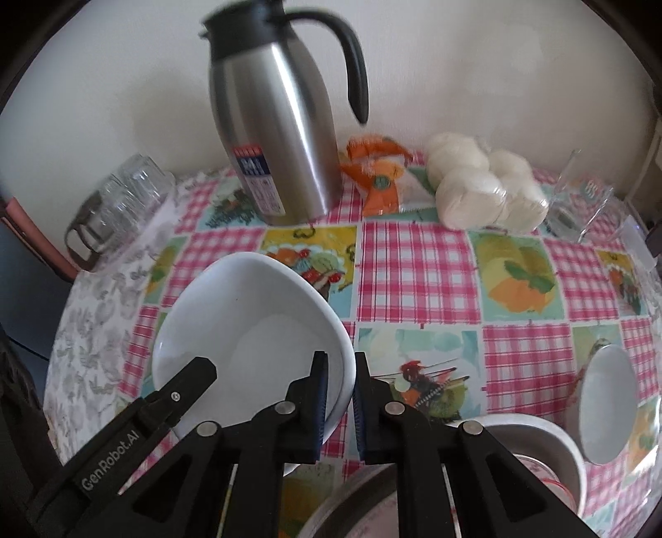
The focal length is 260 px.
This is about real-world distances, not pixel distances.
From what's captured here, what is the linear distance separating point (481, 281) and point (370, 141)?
23.4cm

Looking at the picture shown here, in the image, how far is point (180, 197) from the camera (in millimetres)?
393

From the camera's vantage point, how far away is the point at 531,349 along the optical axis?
0.641ft

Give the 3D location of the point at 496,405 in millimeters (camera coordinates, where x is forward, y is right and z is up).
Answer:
(180, 145, -102)

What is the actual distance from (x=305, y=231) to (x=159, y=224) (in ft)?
0.943

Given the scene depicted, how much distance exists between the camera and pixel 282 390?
0.143m

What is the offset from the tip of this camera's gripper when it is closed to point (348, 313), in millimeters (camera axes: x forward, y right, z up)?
(113, 12, 16)

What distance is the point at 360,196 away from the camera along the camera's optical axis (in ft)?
1.049

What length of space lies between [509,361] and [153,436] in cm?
26.7

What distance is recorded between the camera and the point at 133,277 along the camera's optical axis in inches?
12.39

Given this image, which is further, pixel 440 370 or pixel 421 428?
pixel 440 370

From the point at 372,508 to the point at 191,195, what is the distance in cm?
50.0

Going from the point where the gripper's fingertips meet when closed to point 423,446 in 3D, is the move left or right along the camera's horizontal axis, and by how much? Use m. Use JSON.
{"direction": "right", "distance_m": 0.023}

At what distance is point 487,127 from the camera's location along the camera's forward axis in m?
0.320

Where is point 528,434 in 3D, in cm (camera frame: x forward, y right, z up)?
(11.5, 13.1, -9.7)

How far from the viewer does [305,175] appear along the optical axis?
0.254m

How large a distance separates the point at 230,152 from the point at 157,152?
35.9 cm

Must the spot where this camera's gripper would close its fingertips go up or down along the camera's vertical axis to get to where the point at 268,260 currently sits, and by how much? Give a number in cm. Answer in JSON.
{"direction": "up", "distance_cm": 5.3}

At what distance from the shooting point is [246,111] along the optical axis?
18.2cm

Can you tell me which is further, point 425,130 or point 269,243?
point 425,130

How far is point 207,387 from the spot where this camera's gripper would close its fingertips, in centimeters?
8.0

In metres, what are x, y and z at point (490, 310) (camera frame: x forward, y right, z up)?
(0.222, 0.155, -0.019)

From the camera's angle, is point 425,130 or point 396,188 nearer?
point 396,188

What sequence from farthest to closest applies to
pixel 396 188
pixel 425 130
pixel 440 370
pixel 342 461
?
pixel 425 130, pixel 396 188, pixel 440 370, pixel 342 461

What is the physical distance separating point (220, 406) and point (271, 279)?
0.287 feet

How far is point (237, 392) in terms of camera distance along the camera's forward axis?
0.147 meters

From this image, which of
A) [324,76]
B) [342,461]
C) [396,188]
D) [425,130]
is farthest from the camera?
[425,130]
